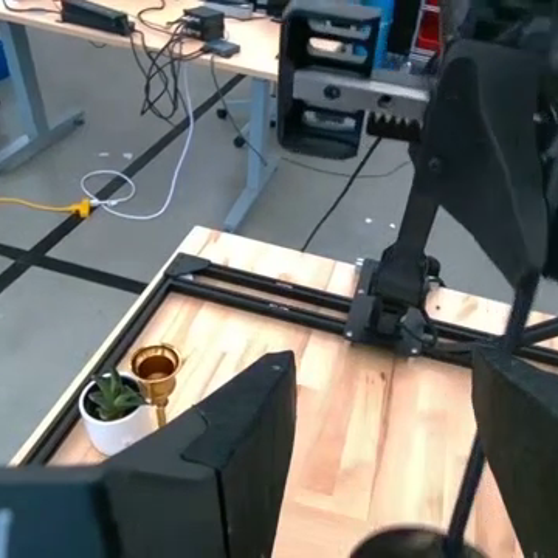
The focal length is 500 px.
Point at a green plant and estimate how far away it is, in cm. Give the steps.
Pixel: (115, 397)
Opposite edges: (104, 373), (124, 416)
Apparent size = √((124 - 104)² + (416 - 373)²) = 47 px
Real size ≈ 5.6 cm
Depth = focal length × real size / apparent size = 500 × 5.6 / 47 = 59.6 cm
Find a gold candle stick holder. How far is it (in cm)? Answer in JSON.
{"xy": [157, 361], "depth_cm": 33.1}
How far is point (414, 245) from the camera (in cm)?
68.2
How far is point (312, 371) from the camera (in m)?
0.765
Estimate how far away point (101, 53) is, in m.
3.779
